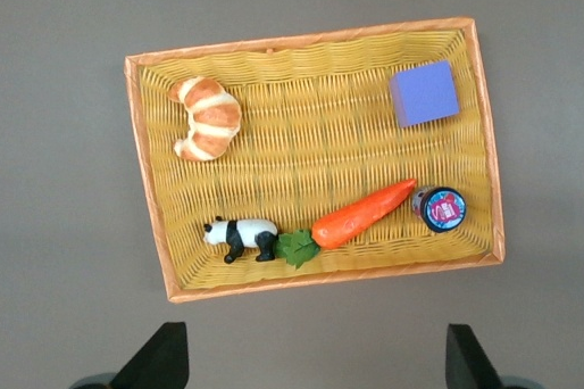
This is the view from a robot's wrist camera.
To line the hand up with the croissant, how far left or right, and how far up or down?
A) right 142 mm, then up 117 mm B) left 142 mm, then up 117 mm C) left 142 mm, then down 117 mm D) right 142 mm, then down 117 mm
B
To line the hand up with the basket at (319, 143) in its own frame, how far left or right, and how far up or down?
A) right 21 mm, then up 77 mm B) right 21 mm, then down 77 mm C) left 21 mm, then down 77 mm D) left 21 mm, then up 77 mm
D
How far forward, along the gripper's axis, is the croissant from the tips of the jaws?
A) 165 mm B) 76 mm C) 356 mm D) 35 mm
C
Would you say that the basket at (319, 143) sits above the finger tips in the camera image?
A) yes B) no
A
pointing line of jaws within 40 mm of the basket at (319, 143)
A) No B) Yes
A
